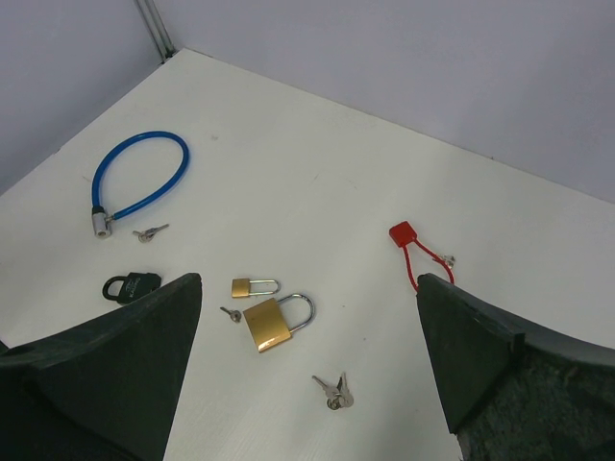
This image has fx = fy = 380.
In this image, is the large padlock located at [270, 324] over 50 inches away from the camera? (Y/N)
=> N
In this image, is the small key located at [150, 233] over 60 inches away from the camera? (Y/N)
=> N
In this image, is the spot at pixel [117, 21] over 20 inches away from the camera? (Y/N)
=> Y
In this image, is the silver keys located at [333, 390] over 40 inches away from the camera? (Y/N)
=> N
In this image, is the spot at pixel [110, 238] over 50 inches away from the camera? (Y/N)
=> N
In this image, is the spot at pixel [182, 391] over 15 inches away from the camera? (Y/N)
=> Y
